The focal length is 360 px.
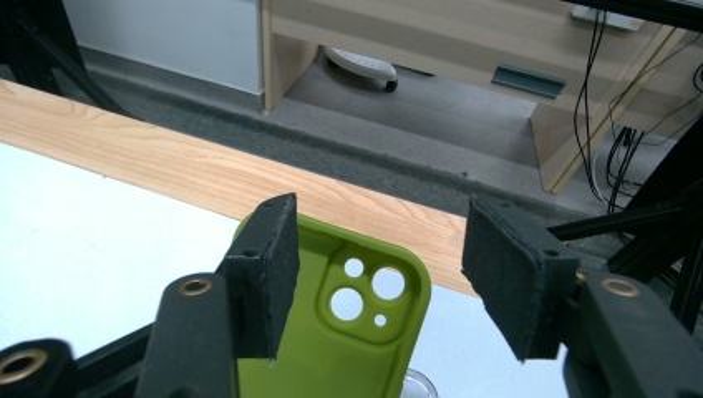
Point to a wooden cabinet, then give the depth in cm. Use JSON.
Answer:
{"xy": [463, 32], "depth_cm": 110.7}

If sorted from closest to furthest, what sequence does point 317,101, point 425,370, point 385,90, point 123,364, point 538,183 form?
point 123,364
point 425,370
point 538,183
point 317,101
point 385,90

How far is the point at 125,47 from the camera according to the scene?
1462 mm

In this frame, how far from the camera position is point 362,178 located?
1.319m

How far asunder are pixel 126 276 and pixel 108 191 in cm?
8.4

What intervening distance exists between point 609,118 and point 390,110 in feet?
2.772

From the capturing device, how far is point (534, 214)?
1316 mm

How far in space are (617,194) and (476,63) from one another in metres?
0.796

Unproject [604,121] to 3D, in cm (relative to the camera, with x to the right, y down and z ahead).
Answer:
(81.6, -24.6, 114.9)

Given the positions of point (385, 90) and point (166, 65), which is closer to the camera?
point (166, 65)

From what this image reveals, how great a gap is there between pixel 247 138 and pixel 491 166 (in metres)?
0.986

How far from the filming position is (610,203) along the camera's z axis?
132.7 centimetres

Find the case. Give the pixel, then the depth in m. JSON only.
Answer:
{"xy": [349, 330], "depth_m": 0.142}

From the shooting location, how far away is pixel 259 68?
136.6 centimetres

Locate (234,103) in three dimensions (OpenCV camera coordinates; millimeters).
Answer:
(-484, -396, 1502)

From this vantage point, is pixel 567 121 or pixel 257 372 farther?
pixel 567 121

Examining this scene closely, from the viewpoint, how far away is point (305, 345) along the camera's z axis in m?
0.141

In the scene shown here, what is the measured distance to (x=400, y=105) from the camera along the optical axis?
171.4 cm

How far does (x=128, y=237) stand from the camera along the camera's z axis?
0.812 feet
